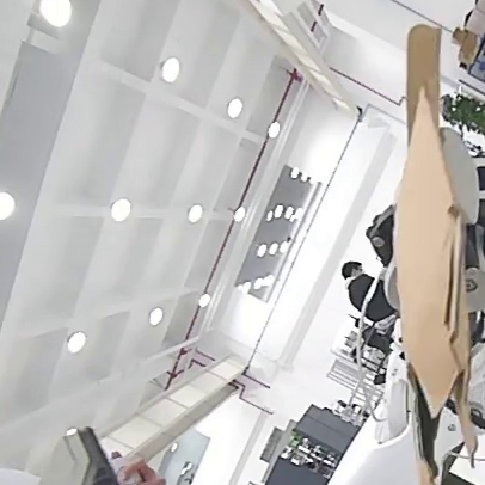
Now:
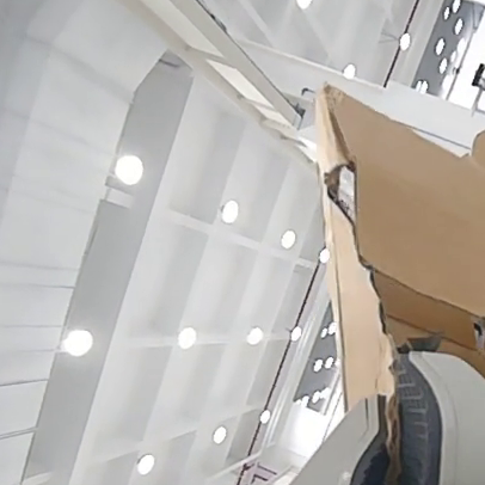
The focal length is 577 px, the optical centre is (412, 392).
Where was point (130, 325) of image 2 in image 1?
[58, 190]
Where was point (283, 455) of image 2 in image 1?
[222, 341]
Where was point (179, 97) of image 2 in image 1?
out of view
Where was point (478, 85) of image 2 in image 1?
out of view
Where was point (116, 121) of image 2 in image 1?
out of view
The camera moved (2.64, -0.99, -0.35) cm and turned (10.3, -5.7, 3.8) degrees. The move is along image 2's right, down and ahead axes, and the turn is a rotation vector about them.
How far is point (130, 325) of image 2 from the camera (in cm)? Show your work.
Match in image 1: (58, 190)
Lens distortion: too large to triangulate
Depth by eye: about 505.6 cm
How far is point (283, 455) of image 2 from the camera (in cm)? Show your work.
Match in image 1: (222, 341)
Lens distortion: small
With the camera's turn undone = (222, 341) rotated by (-10.3, 5.7, -3.8) degrees = (284, 456)
Parallax in x = 284 - 283 = 1 px, too small to triangulate
Depth by eye: about 714.8 cm
